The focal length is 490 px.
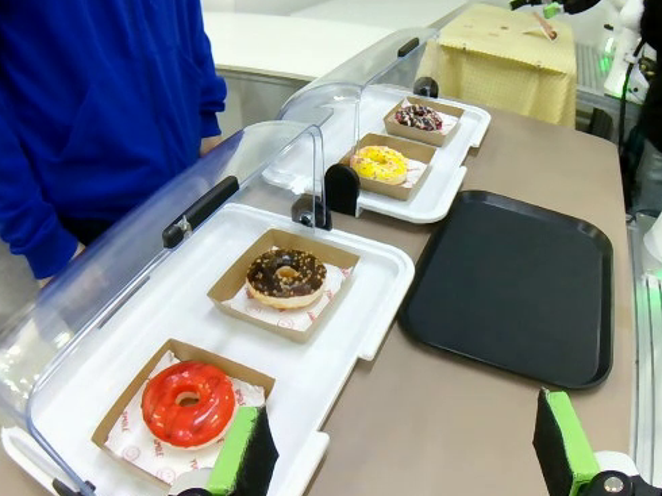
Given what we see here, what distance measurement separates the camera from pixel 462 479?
408mm

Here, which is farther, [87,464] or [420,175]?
[420,175]

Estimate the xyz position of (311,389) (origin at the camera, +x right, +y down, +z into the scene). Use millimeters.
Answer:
(-21, 144, 483)

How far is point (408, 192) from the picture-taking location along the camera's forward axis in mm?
734

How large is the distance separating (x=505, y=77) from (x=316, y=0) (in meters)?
1.227

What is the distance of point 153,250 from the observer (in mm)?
354

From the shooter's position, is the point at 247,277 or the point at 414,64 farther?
the point at 414,64

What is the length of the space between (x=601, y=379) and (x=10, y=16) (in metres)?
0.828

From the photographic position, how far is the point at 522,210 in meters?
0.741

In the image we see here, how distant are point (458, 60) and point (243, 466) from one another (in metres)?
1.444

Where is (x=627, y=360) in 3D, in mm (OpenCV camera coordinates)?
(360, 136, 510)

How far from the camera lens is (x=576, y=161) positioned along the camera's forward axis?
0.893 m

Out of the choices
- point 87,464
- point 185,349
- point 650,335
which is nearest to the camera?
point 87,464

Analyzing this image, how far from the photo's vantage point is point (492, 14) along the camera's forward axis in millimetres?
1777

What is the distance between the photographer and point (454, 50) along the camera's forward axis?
1346mm

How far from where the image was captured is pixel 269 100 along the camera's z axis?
1.315 metres

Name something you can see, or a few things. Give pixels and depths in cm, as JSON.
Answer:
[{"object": "chocolate donut", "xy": [287, 276], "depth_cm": 57.9}, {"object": "white display tray", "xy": [346, 323], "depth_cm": 55.3}, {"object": "red-iced donut", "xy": [188, 402], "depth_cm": 43.5}]

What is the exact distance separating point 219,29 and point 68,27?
120.2 centimetres
